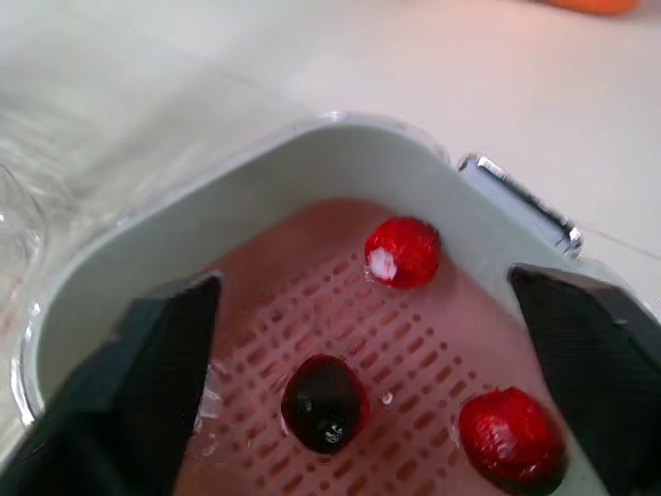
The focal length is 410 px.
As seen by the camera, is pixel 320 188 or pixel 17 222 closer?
pixel 320 188

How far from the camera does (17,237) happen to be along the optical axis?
0.22 m

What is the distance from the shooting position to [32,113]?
0.27m

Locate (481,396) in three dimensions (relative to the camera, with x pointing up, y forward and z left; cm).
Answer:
(-5.1, 13.8, -5.2)

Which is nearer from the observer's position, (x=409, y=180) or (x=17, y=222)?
(x=409, y=180)

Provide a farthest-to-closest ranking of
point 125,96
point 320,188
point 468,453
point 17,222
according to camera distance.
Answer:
point 125,96, point 17,222, point 320,188, point 468,453

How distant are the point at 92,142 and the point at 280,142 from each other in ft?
0.56

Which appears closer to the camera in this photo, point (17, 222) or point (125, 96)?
point (17, 222)

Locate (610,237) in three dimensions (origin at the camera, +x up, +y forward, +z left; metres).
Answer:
(0.006, 0.212, -0.149)

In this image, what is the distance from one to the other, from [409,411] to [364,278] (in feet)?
0.18

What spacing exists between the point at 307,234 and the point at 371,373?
65 millimetres

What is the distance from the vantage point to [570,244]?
0.413ft

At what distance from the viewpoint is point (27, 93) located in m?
0.28

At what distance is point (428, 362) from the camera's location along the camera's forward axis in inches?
6.11

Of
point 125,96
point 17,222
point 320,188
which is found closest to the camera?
point 320,188

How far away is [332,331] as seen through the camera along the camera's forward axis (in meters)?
0.16

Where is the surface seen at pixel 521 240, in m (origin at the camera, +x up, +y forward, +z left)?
(0.003, 0.132, -0.063)

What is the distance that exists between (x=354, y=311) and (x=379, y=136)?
2.74 inches

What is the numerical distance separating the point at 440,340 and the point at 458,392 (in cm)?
2.0

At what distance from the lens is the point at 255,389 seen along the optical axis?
15.6 centimetres

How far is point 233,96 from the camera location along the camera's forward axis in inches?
10.89

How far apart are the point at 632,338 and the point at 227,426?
0.13 m

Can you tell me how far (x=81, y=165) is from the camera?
242mm
